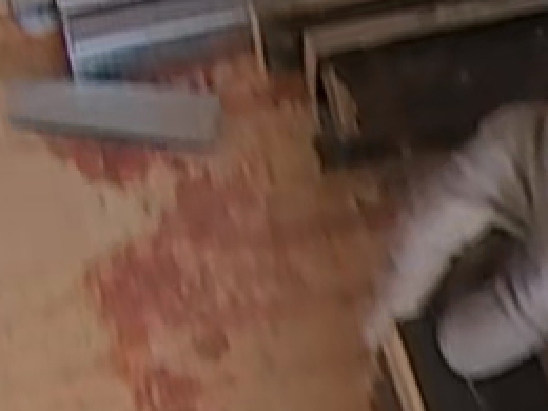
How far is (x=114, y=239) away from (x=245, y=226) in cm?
6.0

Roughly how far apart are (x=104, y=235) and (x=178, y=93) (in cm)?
8.1

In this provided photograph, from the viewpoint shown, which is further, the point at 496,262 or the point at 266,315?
the point at 266,315

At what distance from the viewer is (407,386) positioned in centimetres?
43.6

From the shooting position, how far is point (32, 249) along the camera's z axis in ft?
1.74

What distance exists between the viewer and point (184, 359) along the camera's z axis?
505 millimetres

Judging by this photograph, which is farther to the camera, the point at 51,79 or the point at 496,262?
the point at 51,79

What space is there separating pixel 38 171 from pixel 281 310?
135 mm

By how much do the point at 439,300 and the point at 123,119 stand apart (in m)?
0.19

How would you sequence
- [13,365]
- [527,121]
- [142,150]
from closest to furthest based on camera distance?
[527,121]
[13,365]
[142,150]

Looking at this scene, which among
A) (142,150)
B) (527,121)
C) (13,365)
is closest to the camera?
(527,121)

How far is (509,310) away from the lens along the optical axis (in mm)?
424

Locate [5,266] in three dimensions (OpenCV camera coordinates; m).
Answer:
(-0.120, 0.027, 0.522)

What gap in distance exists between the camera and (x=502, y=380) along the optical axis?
428 mm

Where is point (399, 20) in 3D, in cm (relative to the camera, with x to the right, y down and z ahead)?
(5.8, -8.6, 54.5)

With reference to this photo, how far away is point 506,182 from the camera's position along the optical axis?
1.369 feet

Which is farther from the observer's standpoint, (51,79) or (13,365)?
(51,79)

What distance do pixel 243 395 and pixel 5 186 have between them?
0.15 metres

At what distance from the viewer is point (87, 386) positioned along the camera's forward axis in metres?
0.49

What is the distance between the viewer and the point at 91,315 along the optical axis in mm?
514

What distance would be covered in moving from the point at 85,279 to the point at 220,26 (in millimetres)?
137

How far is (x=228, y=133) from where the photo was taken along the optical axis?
1.836 feet

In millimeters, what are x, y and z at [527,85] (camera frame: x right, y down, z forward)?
(115, -55, 540)
